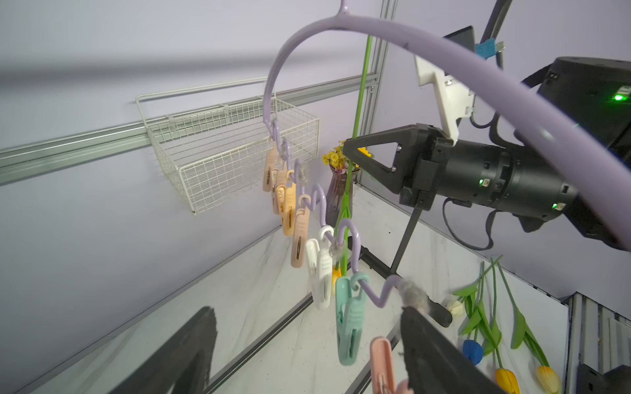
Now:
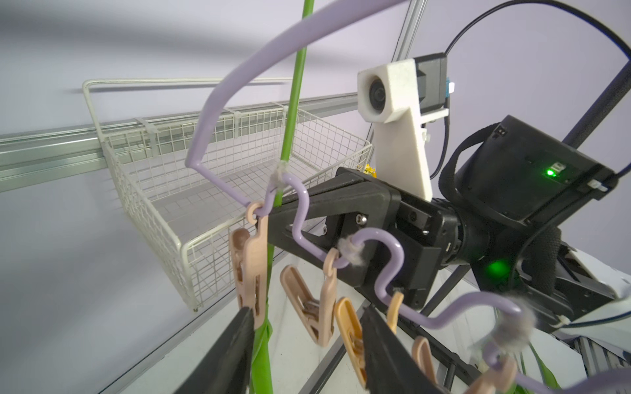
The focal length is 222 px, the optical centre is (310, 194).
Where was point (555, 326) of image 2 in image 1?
moved
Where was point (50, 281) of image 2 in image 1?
[127, 214]
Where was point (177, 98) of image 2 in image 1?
[187, 100]
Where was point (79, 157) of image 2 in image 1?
[136, 138]
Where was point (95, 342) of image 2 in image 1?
[154, 261]
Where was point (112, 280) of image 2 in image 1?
[161, 220]
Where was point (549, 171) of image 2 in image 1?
moved
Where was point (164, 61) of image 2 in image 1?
[177, 79]
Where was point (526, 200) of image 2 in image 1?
moved
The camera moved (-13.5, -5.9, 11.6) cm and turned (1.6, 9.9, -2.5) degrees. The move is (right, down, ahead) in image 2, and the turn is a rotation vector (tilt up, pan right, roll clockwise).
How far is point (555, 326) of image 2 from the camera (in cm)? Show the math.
Same point in image 1: it moved, so can't triangulate
Estimated depth ~ 16.5 cm
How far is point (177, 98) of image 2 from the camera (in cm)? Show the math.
Same point in image 1: (187, 100)
Lens distortion: small, but non-square pixels can throw off triangulation
Estimated depth ~ 25.2 cm
